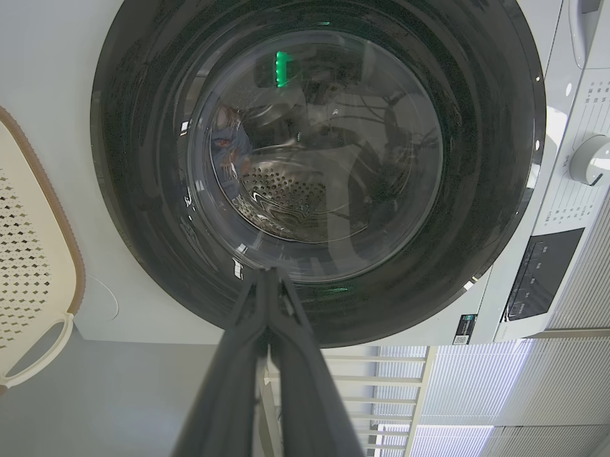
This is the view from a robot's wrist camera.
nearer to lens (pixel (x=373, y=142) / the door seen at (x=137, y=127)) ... The door seen at (x=137, y=127)
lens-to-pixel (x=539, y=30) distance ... 29.1 centimetres
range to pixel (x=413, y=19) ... 27.5 centimetres
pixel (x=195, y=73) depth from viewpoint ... 29.5 centimetres
